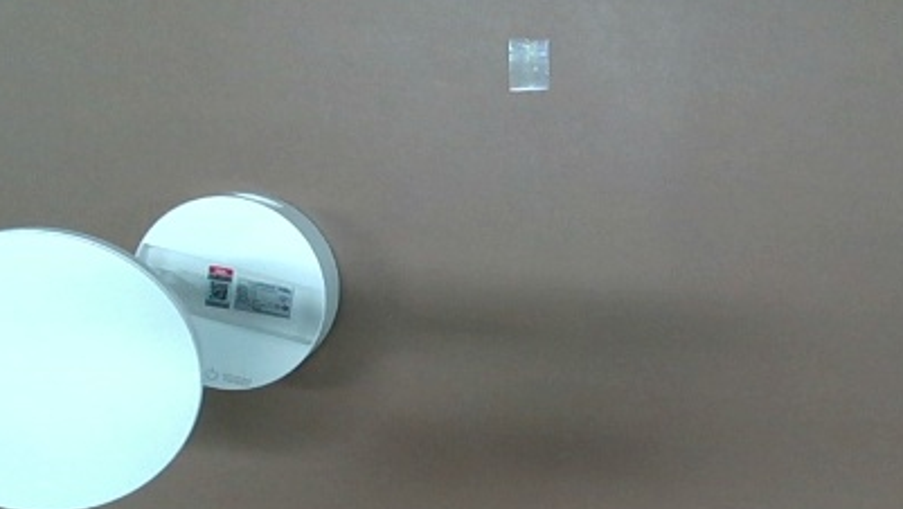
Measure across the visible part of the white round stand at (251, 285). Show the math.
True span ≈ 11.2 cm
Opposite edges: (205, 199), (295, 368)
Apparent span = √((295 − 205)² + (368 − 199)²) = 191 px
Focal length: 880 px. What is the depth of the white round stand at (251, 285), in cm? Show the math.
Distance = focal length × true span / apparent span = 880 × 11.2 / 191 = 51.6 cm
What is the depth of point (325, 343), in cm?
55.6
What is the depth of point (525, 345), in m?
0.56
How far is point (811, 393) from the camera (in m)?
0.56
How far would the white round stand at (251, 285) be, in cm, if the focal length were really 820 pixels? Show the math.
Distance = focal length × true span / apparent span = 820 × 11.2 / 191 = 48.1 cm
